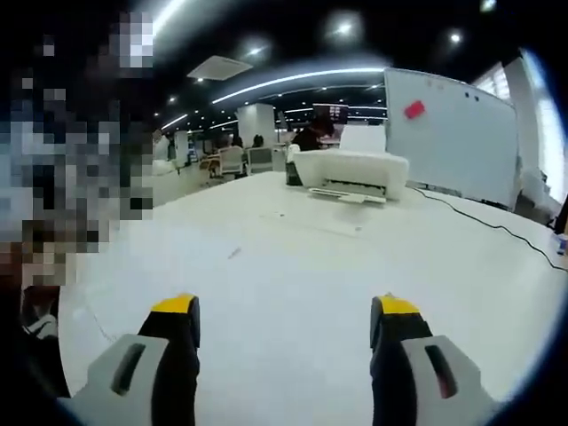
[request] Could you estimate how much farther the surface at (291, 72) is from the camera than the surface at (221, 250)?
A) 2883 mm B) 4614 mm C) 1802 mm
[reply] A
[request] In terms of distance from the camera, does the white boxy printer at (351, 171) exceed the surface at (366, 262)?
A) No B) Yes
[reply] B
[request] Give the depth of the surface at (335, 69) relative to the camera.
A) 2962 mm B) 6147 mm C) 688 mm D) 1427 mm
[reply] A
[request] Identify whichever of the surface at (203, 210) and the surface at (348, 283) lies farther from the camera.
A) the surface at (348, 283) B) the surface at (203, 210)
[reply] B
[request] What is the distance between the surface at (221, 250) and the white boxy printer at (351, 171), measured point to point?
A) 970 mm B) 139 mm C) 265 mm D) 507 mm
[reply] D
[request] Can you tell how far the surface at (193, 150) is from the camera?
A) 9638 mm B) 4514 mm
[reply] B
